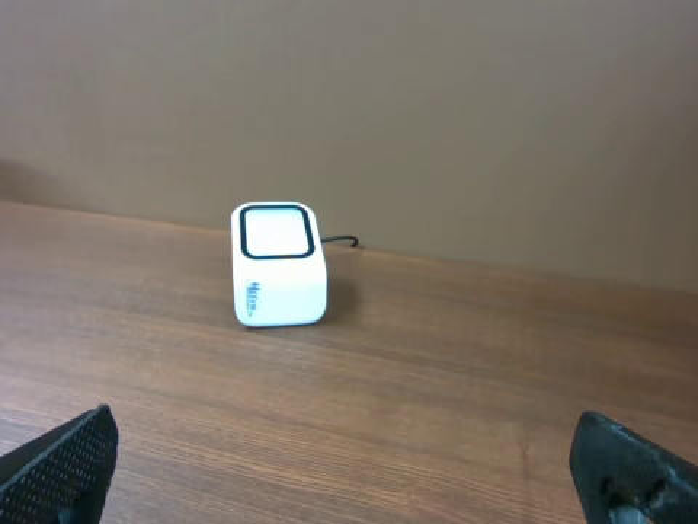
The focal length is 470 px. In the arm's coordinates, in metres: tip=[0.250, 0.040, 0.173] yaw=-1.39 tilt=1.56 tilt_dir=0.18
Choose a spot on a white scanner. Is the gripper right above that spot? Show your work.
White scanner: pixel (279, 264)
Spot straight below the gripper: below the picture
Error right in the picture: about -0.057 m
Error up in the picture: about 0.333 m
Picture right, in the arm's axes = (cos(yaw), sin(yaw)) = (cos(-1.39), sin(-1.39)) = (0.180, -0.984)
Picture up, in the arm's axes = (-sin(yaw), cos(yaw)) = (0.984, 0.180)
Move = error right * picture right + error up * picture up = -0.057 * (0.180, -0.984) + 0.333 * (0.984, 0.180) = (0.317, 0.116) m
Target = tip + move = (0.250, 0.040) + (0.317, 0.116) = (0.567, 0.156) m
Length of the move = sqrt(0.317^2 + 0.116^2) = 0.338 m
Lined up (within 0.02 m)? 0.338 >= 0.02, so no
